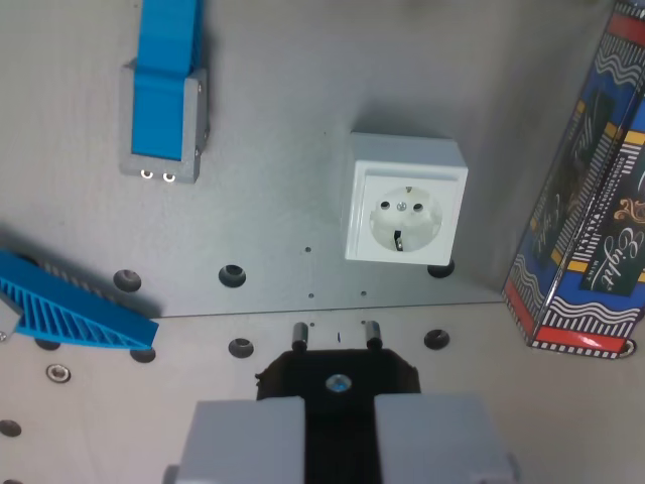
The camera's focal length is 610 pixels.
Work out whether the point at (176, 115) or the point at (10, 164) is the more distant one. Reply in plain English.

Of the point at (176, 115) and the point at (10, 164), the one with the larger depth is the point at (10, 164).

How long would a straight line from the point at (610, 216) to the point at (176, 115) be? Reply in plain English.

The straight-line distance between the point at (610, 216) and the point at (176, 115) is 23.2 cm.

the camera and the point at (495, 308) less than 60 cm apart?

Yes

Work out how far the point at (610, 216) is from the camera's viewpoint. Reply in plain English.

From where the picture was taken, the point at (610, 216) is about 32.5 cm away.

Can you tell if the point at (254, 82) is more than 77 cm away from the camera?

No

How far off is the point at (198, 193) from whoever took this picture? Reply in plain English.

Along the camera's viewing axis, the point at (198, 193) is 37.9 cm out.

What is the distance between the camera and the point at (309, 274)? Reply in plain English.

The distance between the lens and the point at (309, 274) is 40.9 cm.

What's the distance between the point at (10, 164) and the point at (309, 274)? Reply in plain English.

The real-world distance between the point at (10, 164) and the point at (309, 274) is approximately 19.4 cm.

